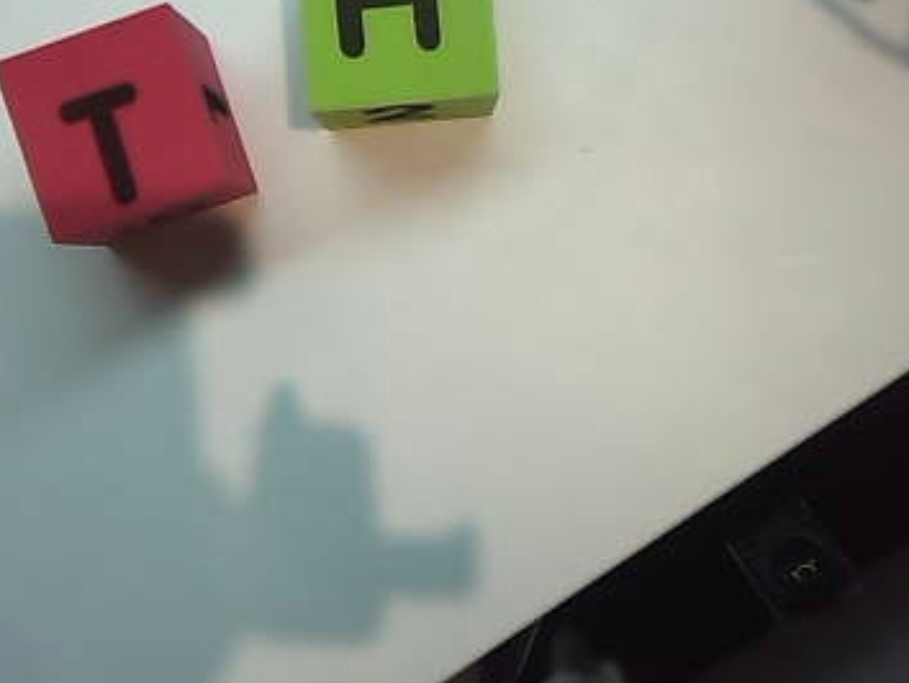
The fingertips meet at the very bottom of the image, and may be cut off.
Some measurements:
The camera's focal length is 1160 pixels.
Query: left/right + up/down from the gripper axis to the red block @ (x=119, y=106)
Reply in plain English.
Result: The alignment correction needed for the red block @ (x=119, y=106) in the tool frame is 5.9 cm left and 4.6 cm down.
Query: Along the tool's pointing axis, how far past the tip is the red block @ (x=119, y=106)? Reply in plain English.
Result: 21.7 cm ahead.
